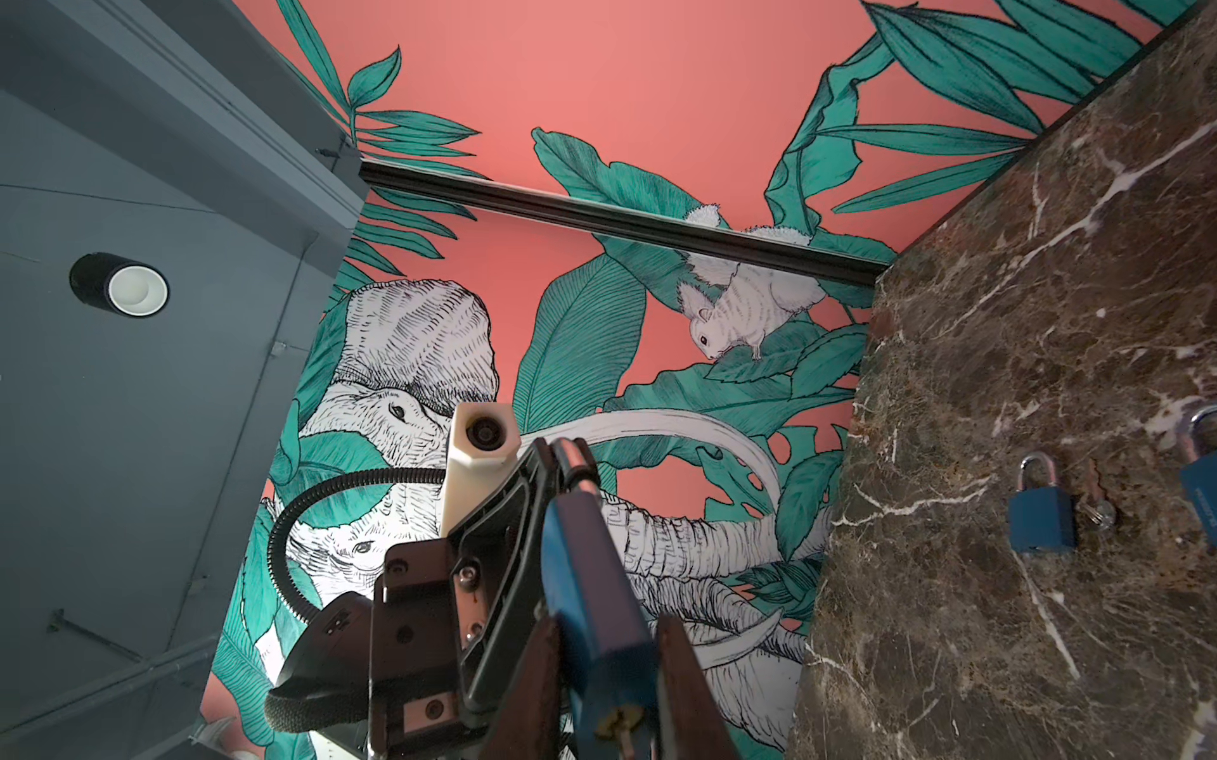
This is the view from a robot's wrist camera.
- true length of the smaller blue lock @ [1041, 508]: 6.2 cm.
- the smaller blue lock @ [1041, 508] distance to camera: 27.3 cm.
